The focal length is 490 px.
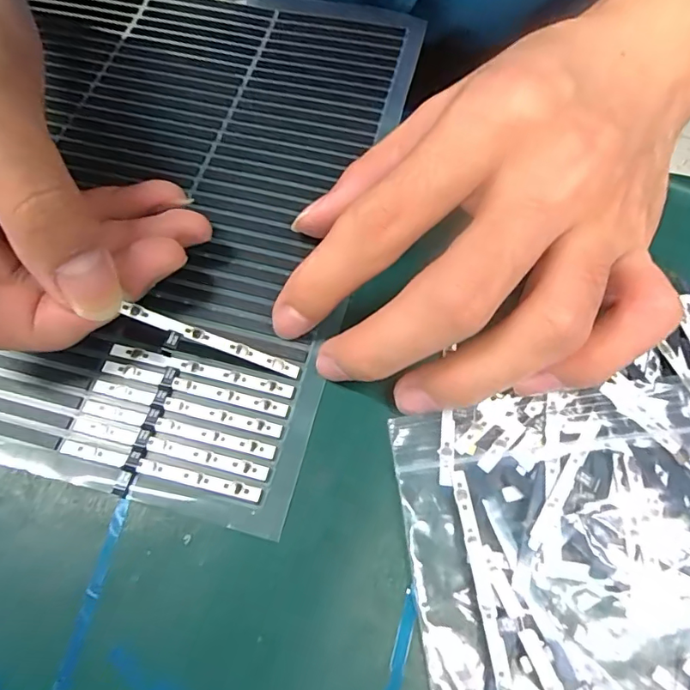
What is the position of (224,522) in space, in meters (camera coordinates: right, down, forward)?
(-0.034, 0.050, 0.138)

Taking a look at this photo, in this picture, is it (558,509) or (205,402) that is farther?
(205,402)

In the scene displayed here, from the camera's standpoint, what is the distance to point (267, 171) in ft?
0.644

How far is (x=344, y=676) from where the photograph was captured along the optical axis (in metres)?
0.123

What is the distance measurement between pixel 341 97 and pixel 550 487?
0.176 meters

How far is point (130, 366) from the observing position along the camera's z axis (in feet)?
0.514

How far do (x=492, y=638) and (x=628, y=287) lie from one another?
0.096 metres

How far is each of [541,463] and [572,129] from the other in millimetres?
91

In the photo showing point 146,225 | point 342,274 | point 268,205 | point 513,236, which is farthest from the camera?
point 268,205

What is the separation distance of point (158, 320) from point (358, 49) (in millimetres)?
161

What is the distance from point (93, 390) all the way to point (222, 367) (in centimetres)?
4.0

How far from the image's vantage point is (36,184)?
0.124 meters

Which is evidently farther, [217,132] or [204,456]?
[217,132]

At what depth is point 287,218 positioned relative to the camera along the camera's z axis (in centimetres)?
18.5

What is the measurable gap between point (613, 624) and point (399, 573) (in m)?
0.052

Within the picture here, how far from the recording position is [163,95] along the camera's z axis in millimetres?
211

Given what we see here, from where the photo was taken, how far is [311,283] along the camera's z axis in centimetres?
14.7

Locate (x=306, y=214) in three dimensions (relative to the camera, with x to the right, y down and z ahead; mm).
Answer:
(-13, -45, 169)

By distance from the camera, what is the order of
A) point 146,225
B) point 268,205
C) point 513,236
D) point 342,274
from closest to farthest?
point 513,236 < point 342,274 < point 146,225 < point 268,205

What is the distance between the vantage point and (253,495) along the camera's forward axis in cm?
14.0

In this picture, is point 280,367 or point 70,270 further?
point 280,367

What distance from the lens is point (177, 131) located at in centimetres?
20.3

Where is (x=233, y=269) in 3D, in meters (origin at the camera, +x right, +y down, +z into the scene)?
(-0.039, -0.027, 0.174)
